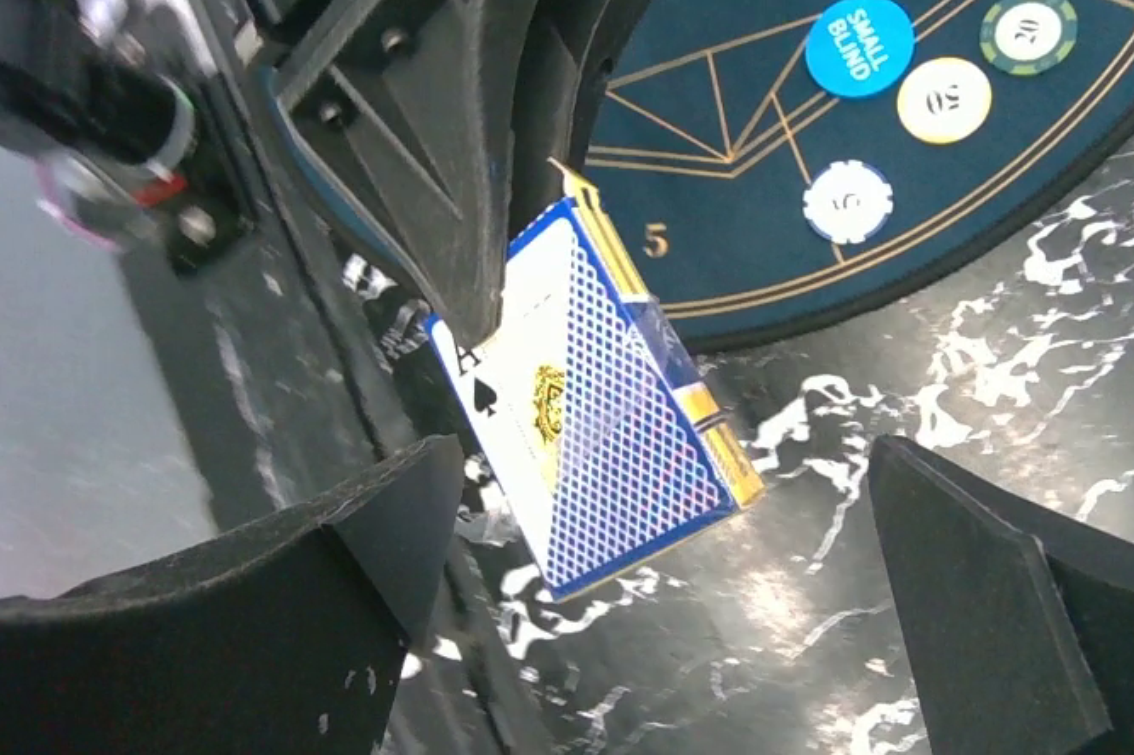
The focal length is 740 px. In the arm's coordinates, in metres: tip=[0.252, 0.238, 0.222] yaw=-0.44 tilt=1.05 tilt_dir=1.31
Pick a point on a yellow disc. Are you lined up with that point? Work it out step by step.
Yellow disc: at (946, 92)
Spot straight below the gripper: (701, 451)
Error right in the picture ~ 0.075 m
Error up in the picture ~ 0.164 m
Picture right, in the arm's axes = (cos(yaw), sin(yaw)) = (cos(-0.44), sin(-0.44)) = (0.905, -0.426)
Picture up, in the arm's axes = (-sin(yaw), cos(yaw)) = (0.426, 0.905)
Move = error right * picture right + error up * picture up = 0.075 * (0.905, -0.426) + 0.164 * (0.426, 0.905) = (0.138, 0.116) m
Goal = tip + move = (0.252, 0.238) + (0.138, 0.116) = (0.390, 0.354) m
Distance to move = sqrt(0.138**2 + 0.116**2) = 0.180 m
Lined up (within 0.02 m)? 0.180 >= 0.02, so no
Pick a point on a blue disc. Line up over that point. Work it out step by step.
Blue disc: at (861, 36)
Spot straight below the gripper: (701, 451)
Error right in the picture ~ 0.039 m
Error up in the picture ~ 0.196 m
Picture right, in the arm's axes = (cos(yaw), sin(yaw)) = (cos(-0.44), sin(-0.44)) = (0.905, -0.426)
Picture up, in the arm's axes = (-sin(yaw), cos(yaw)) = (0.426, 0.905)
Move = error right * picture right + error up * picture up = 0.039 * (0.905, -0.426) + 0.196 * (0.426, 0.905) = (0.119, 0.161) m
Goal = tip + move = (0.252, 0.238) + (0.119, 0.161) = (0.371, 0.399) m
Distance to move = sqrt(0.119**2 + 0.161**2) = 0.200 m
Lined up already (within 0.02 m)? 0.200 >= 0.02, so no
